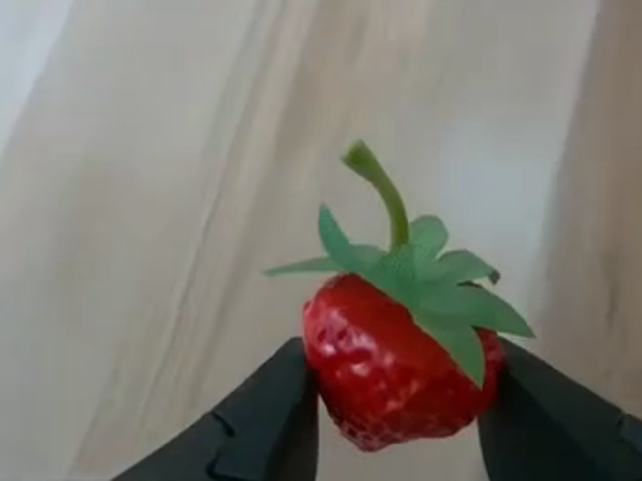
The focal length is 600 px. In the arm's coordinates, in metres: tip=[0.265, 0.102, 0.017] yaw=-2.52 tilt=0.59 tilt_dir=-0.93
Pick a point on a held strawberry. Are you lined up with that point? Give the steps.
Held strawberry: pixel (401, 342)
Spot straight below the gripper: (409, 369)
Offset right in the image ≈ -0.003 m
Offset up in the image ≈ 0.002 m
Image right, in the arm's axes = (cos(yaw), sin(yaw)) = (cos(-2.52), sin(-2.52)) = (-0.813, -0.582)
Image up, in the arm's axes = (-sin(yaw), cos(yaw)) = (0.582, -0.813)
Move = offset right * image right + offset up * image up = -0.003 * (-0.813, -0.582) + 0.002 * (0.582, -0.813) = (0.004, 0.000) m
Target = tip + move = (0.265, 0.102) + (0.004, 0.000) = (0.269, 0.102) m
Length of the move = sqrt(0.004^2 + 0.000^2) = 0.004 m
Lined up (within 0.02 m)? 0.004 < 0.02, so yes
